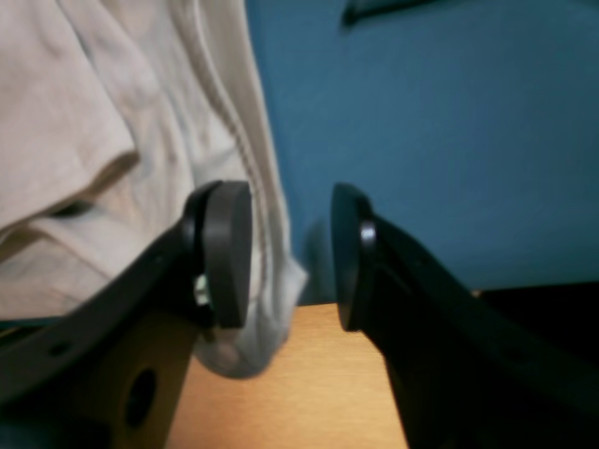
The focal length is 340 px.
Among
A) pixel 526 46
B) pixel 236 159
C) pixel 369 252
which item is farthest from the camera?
pixel 236 159

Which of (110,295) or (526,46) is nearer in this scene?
(110,295)

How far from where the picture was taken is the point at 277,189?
0.132 meters

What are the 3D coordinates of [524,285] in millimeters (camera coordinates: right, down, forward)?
(86, 23, 133)

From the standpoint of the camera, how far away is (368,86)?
4.94 inches

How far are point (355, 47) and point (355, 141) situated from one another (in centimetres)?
3.3

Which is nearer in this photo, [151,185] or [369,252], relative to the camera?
[369,252]

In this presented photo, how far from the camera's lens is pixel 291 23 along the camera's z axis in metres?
0.125

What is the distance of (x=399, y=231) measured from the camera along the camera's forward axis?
91 mm

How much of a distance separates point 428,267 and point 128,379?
0.215 feet

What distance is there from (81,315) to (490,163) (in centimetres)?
13.1

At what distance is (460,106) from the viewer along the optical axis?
0.121 metres

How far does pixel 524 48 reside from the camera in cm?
11.1

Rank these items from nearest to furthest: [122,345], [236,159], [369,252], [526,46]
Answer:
[122,345], [369,252], [526,46], [236,159]

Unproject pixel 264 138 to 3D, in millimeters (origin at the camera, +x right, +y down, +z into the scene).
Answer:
(-13, -32, 127)

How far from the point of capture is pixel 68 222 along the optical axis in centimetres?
16.9

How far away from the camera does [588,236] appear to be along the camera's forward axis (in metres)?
0.123

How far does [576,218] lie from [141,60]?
0.569 ft

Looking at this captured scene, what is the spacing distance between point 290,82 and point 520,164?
8.8cm

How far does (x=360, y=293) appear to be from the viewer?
0.088 m

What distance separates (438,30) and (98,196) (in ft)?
0.533

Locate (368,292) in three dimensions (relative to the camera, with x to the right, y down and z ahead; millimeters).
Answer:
(18, 18, 88)

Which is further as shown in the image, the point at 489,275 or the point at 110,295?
the point at 489,275
